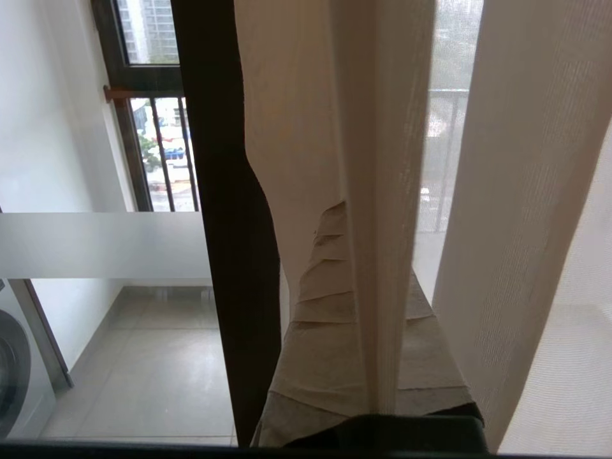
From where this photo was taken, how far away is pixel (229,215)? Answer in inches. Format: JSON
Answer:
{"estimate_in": 11.9}
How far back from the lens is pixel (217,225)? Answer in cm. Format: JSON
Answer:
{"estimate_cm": 30.1}
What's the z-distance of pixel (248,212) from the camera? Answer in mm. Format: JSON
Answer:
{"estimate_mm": 308}
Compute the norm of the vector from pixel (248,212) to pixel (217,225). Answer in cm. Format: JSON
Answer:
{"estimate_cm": 2.5}
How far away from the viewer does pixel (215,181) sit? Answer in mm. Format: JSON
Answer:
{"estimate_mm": 297}
